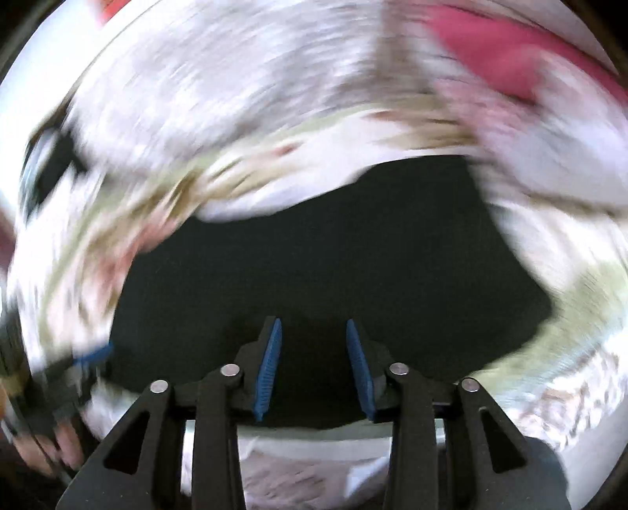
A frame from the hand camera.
the depth at the point at column 260, row 444 in mm? A rough figure will do. Number only.
Answer:
136
which one is more distant the pants located at column 334, row 255 or the point at column 389, row 301
Answer:
pants located at column 334, row 255
Tell me how far into the scene the point at column 354, row 66 sits, measured from the camera. (in mm) A rough figure will do. Number only.
Answer:
339
Along the viewing direction, how far away is the point at column 471, row 93 in mm? A rough figure will do. Number only.
Answer:
222
